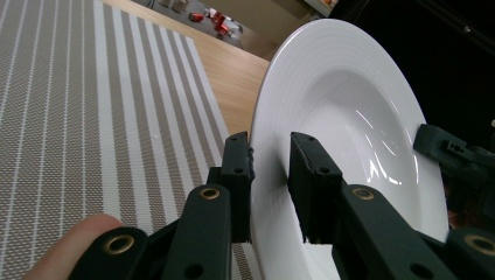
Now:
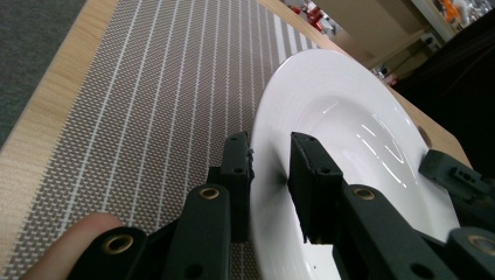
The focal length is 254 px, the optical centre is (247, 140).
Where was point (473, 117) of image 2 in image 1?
hidden
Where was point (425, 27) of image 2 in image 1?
[310, 11]
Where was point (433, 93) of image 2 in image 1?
hidden
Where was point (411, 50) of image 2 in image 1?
hidden
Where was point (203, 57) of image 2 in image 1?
out of view
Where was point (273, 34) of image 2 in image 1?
[91, 14]
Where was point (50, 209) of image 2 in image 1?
out of view
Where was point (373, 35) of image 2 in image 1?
[271, 26]
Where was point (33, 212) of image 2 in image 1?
out of view
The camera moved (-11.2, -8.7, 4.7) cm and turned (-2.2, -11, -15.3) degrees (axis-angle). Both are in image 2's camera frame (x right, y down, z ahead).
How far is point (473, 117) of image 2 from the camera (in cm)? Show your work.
Match in image 1: hidden, so can't triangulate
Depth ≈ 122.1 cm
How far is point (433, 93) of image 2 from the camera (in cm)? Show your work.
Match in image 1: hidden, so can't triangulate
Depth ≈ 136.0 cm
